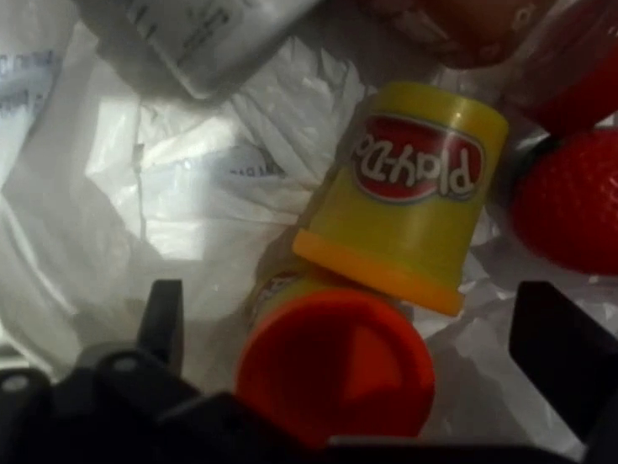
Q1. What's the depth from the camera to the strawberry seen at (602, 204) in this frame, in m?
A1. 0.181 metres or so.

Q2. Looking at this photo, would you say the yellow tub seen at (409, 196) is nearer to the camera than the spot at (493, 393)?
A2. Yes

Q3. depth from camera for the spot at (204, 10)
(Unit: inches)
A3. I'd say 5.5 inches.

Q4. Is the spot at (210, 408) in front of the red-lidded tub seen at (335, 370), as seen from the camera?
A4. Yes

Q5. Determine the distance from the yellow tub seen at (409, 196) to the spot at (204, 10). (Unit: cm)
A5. Somewhere around 7.1 centimetres.

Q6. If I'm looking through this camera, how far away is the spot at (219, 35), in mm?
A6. I'd say 142 millimetres.

